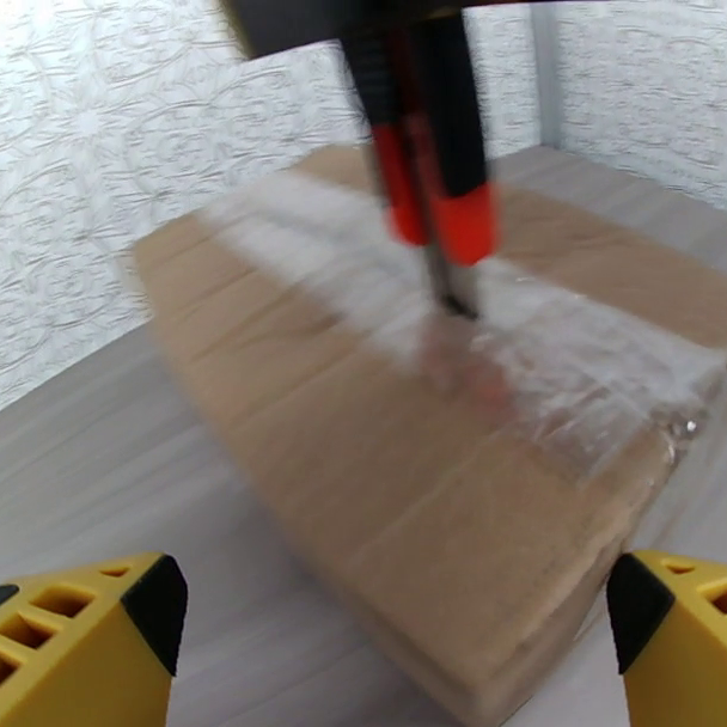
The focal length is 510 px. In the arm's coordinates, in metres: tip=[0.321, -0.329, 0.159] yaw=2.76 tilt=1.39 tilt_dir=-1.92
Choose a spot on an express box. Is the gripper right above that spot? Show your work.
Express box: at (362, 480)
Where the gripper would land: (397, 594)
Offset right in the picture ≈ -0.006 m
Offset up in the picture ≈ 0.022 m
Picture right, in the arm's axes = (cos(yaw), sin(yaw)) = (cos(2.76), sin(2.76)) = (-0.928, 0.372)
Picture up, in the arm's axes = (-sin(yaw), cos(yaw)) = (-0.372, -0.928)
Move = offset right · picture right + offset up · picture up = -0.006 · (-0.928, 0.372) + 0.022 · (-0.372, -0.928) = (-0.003, -0.023) m
Goal = tip + move = (0.321, -0.329) + (-0.003, -0.023) = (0.318, -0.352) m
Length of the move = √((-0.003)² + (-0.023)²) = 0.023 m
Lined up (within 0.02 m)? 0.023 ≥ 0.02, so no
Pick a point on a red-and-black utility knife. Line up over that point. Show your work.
Red-and-black utility knife: at (435, 179)
Where the gripper would land: (397, 594)
Offset right in the picture ≈ 0.017 m
Offset up in the picture ≈ 0.064 m
Picture right, in the arm's axes = (cos(yaw), sin(yaw)) = (cos(2.76), sin(2.76)) = (-0.928, 0.372)
Picture up, in the arm's axes = (-sin(yaw), cos(yaw)) = (-0.372, -0.928)
Move = offset right · picture right + offset up · picture up = 0.017 · (-0.928, 0.372) + 0.064 · (-0.372, -0.928) = (-0.040, -0.053) m
Goal = tip + move = (0.321, -0.329) + (-0.040, -0.053) = (0.281, -0.382) m
Length of the move = √((-0.040)² + (-0.053)²) = 0.066 m
Already lined up (within 0.02 m)? 0.066 ≥ 0.02, so no
